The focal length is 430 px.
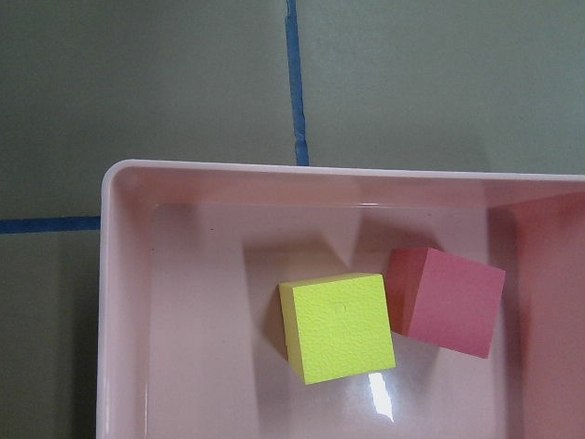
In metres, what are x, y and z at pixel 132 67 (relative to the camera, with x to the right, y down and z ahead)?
(-0.123, -0.117, 0.334)

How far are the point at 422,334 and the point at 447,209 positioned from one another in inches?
4.81

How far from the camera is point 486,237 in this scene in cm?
37.2

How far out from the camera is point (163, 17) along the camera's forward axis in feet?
1.121

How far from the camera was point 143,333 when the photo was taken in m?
0.299

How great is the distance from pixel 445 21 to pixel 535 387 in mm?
321

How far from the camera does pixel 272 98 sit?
35.2 cm

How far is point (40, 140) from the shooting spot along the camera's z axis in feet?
1.043

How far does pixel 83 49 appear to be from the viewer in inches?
12.96

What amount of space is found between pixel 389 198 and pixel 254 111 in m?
0.127

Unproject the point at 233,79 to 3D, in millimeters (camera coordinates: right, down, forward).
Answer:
(-47, -112, 347)

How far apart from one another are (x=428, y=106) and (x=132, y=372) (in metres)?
0.309

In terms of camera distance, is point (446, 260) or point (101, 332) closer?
point (101, 332)

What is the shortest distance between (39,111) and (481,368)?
40.3 centimetres

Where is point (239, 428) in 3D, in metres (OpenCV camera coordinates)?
(-0.040, 0.156, 0.324)

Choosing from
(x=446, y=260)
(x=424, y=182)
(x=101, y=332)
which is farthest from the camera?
(x=446, y=260)

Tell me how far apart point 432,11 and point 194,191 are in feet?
0.877

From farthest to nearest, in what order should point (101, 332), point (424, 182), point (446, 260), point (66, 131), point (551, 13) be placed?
1. point (551, 13)
2. point (66, 131)
3. point (446, 260)
4. point (424, 182)
5. point (101, 332)

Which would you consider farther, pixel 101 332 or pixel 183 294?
pixel 183 294

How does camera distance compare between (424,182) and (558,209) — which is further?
(558,209)

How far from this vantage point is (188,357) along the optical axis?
1.054ft

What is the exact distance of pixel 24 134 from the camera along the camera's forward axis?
316 mm

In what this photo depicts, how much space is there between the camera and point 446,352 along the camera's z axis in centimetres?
35.7
